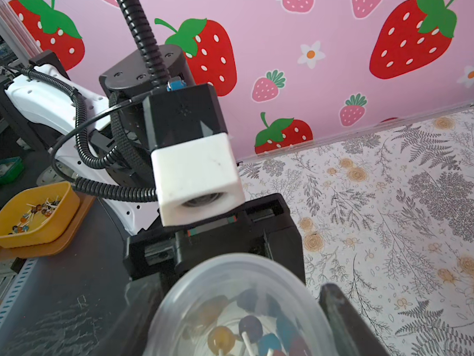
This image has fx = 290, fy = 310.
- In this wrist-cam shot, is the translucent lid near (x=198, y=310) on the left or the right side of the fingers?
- Left.
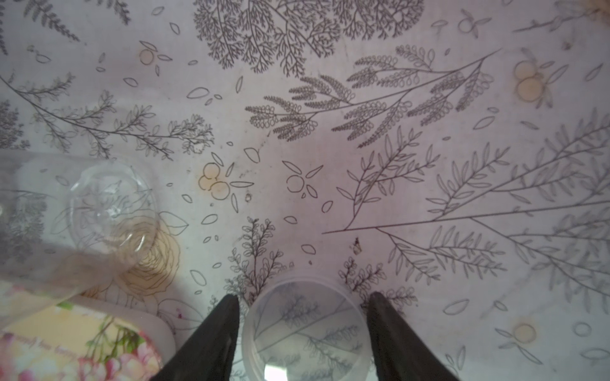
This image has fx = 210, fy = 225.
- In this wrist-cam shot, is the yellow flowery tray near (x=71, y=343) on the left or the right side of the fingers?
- Left.
